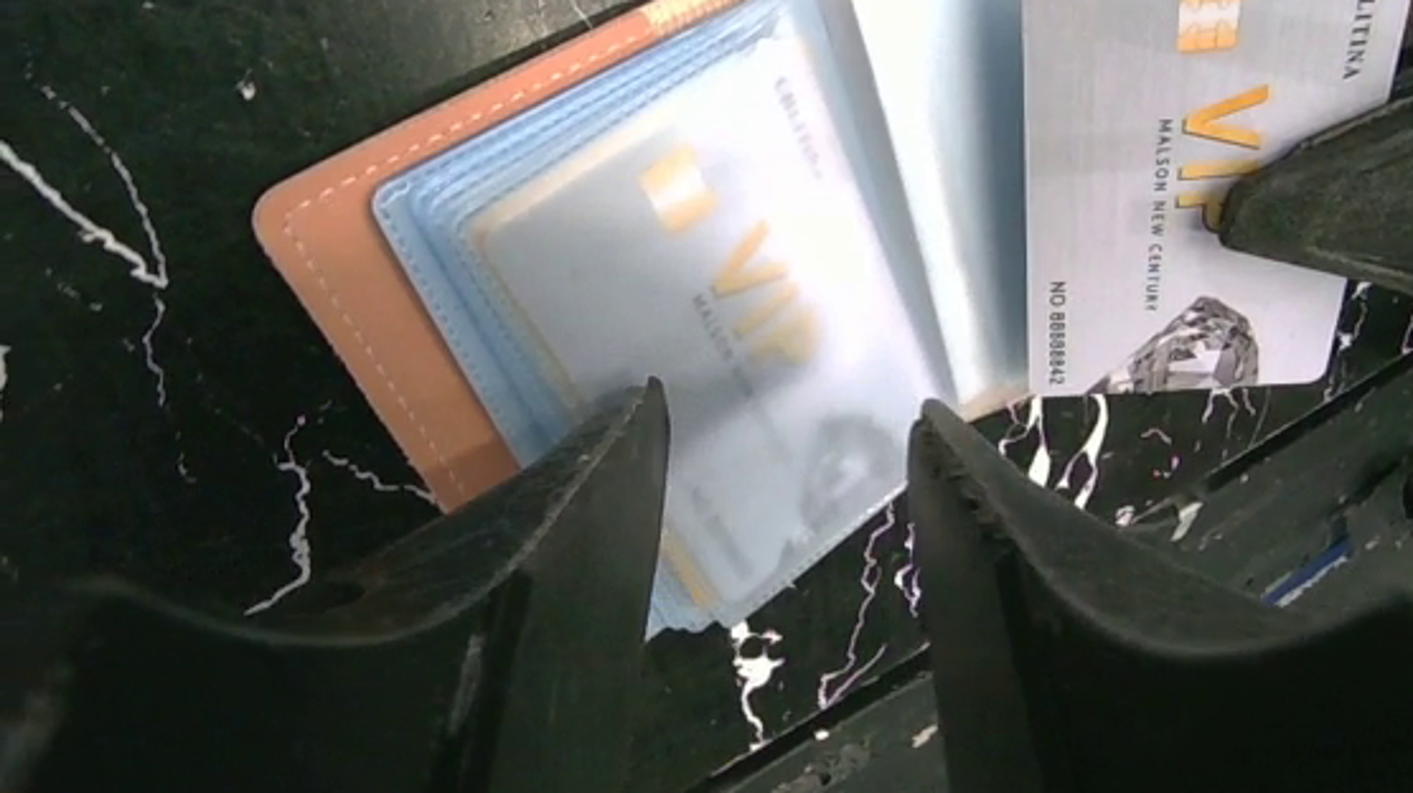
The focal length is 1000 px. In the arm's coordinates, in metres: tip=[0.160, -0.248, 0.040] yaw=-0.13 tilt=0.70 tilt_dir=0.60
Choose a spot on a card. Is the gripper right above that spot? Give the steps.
Card: pixel (1177, 67)
Spot straight below the gripper: (737, 375)
Offset right in the picture ≈ 0.060 m
Offset up in the picture ≈ 0.048 m
Picture right, in the arm's axes = (cos(yaw), sin(yaw)) = (cos(-0.13), sin(-0.13)) = (0.992, -0.130)
Picture up, in the arm's axes = (-sin(yaw), cos(yaw)) = (0.130, 0.992)
Move = offset right × picture right + offset up × picture up = 0.060 × (0.992, -0.130) + 0.048 × (0.130, 0.992) = (0.066, 0.040) m
New position = tip + move = (0.160, -0.248) + (0.066, 0.040) = (0.226, -0.208) m
Distance to move = √(0.066² + 0.040²) = 0.077 m
Lined up (within 0.02 m)? 0.077 ≥ 0.02, so no
